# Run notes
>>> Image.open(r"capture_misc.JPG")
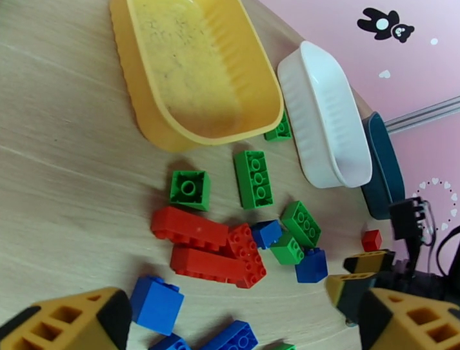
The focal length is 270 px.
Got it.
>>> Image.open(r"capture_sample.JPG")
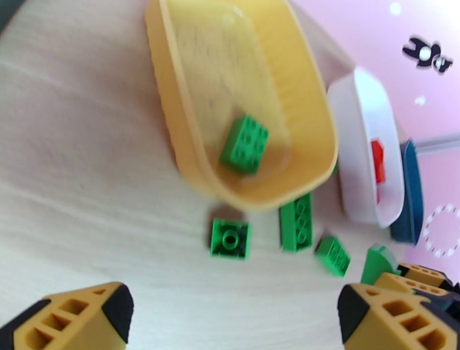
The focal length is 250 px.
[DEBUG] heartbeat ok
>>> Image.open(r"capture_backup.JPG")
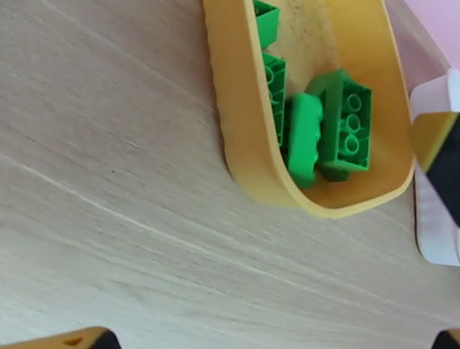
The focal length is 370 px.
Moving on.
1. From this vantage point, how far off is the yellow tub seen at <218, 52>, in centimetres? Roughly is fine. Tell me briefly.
Roughly 23 centimetres.
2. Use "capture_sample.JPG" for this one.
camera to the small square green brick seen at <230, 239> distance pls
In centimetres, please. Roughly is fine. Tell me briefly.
Around 21 centimetres.
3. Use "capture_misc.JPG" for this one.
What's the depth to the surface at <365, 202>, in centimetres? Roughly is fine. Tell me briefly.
Approximately 54 centimetres.
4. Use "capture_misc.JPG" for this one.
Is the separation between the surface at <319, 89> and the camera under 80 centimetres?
Yes
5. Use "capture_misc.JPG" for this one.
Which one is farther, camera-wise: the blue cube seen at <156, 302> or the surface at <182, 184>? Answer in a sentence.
The surface at <182, 184> is further.
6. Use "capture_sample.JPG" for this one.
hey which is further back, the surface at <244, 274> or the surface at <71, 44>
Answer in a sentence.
The surface at <244, 274> is further away.
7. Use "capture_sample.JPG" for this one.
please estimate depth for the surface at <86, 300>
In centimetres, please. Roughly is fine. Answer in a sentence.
It's 7 centimetres away.
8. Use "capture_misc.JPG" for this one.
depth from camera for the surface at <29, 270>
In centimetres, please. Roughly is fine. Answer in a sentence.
That's 15 centimetres.
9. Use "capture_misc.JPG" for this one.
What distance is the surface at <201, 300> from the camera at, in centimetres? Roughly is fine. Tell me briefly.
Depth: 25 centimetres.
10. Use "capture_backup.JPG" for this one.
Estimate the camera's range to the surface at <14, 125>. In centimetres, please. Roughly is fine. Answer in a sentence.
The camera is 18 centimetres from the surface at <14, 125>.
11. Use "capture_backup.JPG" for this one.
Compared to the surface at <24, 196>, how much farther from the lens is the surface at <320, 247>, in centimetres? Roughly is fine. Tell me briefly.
12 centimetres, approximately.
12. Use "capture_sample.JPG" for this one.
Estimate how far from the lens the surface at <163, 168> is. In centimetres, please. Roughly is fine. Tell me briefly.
Looks like 20 centimetres.
